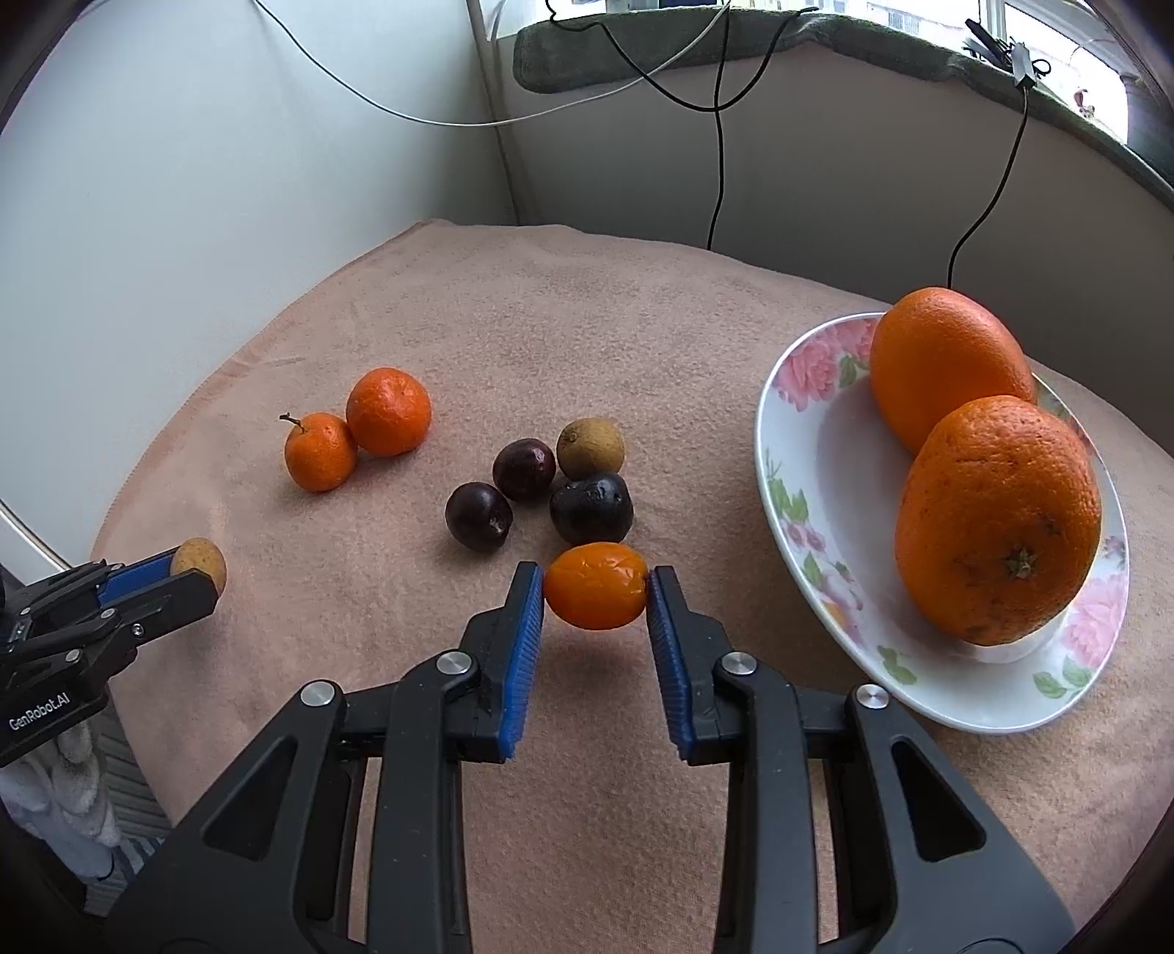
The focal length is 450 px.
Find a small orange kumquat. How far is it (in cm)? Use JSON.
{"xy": [596, 585], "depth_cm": 11.4}
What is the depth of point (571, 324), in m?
0.238
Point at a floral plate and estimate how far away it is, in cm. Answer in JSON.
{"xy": [815, 470], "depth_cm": 14.2}
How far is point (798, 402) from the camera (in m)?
0.152
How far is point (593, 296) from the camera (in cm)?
25.4
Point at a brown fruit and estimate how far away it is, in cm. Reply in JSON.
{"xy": [591, 446], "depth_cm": 15.7}
